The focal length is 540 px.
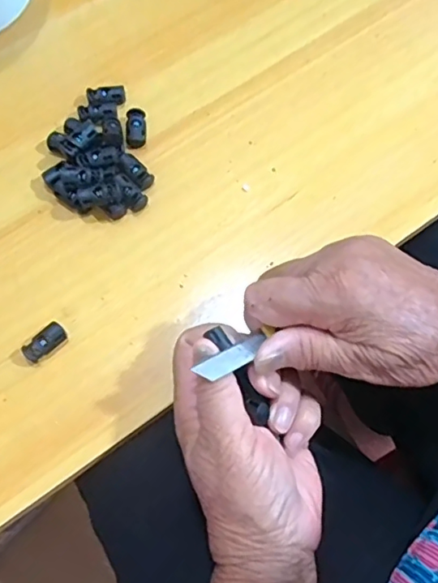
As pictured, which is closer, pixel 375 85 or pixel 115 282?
pixel 115 282

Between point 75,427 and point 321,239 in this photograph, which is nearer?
point 75,427

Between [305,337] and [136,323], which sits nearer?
[305,337]

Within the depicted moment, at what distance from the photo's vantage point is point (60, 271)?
1.153 feet

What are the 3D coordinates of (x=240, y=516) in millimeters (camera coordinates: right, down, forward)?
(10, 105, 251)

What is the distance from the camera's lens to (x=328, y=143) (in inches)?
14.88

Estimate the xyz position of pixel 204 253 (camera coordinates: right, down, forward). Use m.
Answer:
(-0.009, -0.025, 0.352)

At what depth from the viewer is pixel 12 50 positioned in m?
0.41

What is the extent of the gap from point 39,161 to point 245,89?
0.513 feet

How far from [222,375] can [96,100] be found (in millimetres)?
231

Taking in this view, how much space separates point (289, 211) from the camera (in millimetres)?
363

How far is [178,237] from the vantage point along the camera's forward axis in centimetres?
35.5

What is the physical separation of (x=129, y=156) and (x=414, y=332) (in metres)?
0.22

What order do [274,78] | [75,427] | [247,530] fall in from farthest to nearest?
[274,78]
[75,427]
[247,530]

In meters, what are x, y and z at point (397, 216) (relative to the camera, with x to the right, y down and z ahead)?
(0.119, -0.050, 0.362)

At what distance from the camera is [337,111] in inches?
15.27

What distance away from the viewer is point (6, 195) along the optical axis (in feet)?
1.21

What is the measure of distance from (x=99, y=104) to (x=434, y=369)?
11.12 inches

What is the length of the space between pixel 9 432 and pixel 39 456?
0.079 ft

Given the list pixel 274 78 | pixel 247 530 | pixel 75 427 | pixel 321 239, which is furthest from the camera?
pixel 274 78

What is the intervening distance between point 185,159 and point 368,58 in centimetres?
16.1

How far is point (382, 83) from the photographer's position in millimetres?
397

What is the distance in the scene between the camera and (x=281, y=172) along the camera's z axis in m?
0.37
